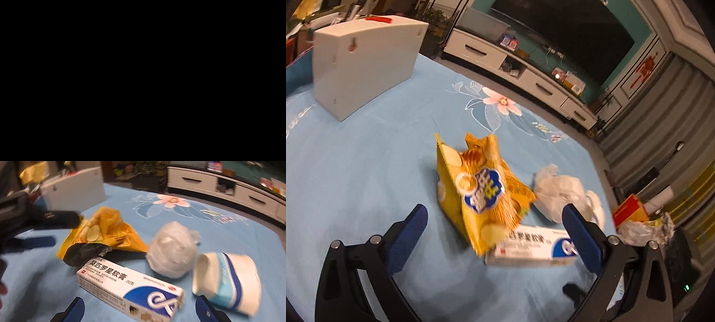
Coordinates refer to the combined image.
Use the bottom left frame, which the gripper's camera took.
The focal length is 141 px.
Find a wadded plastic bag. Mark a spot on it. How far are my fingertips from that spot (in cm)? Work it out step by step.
Where the fingertips would meet: at (142, 297), depth ≈ 12.9 cm
Wadded plastic bag: at (172, 249), depth ≈ 15.6 cm
Forward = object depth - fingertip depth = 15.6 - 12.9 = 2.7 cm
Right of the fingertips ≈ 3.4 cm
Down from the fingertips ≈ -4.7 cm
Straight-line distance = √(forward² + right² + down²) = √(2.7² + 3.4² + (-4.7)²) = 6.4 cm
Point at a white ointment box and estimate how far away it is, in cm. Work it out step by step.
Location: (129, 290)
Opposite edges: (118, 310), (138, 271)
Size in pixels = √((138 - 118)² + (310 - 271)²) = 44 px
Real size ≈ 5.1 cm
Distance = focal length · real size / size in pixels = 141 · 5.1 / 44 = 16.3 cm
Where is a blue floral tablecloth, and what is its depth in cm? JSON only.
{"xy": [245, 252], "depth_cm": 21.4}
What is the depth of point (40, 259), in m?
0.236
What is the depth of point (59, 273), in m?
0.205
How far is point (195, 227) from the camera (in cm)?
27.6
